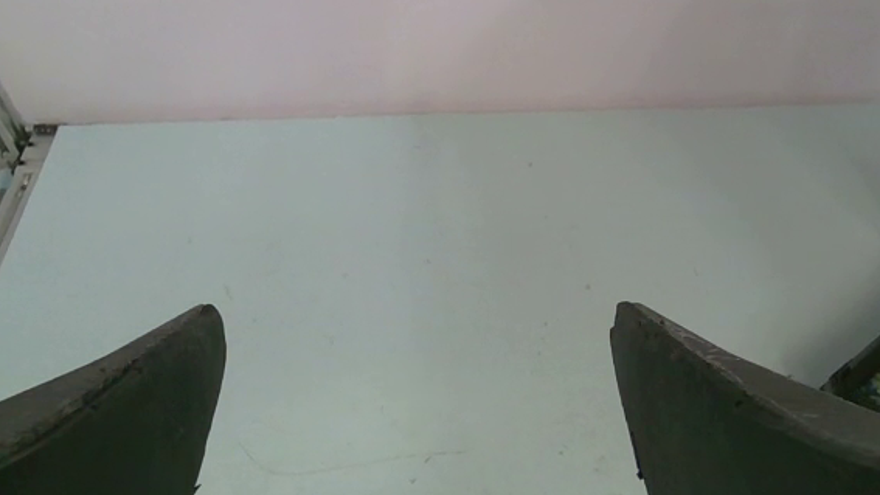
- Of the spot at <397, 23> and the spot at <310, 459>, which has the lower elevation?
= spot at <310, 459>
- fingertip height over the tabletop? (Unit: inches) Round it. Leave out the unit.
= 14
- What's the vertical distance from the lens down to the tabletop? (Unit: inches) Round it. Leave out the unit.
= 19
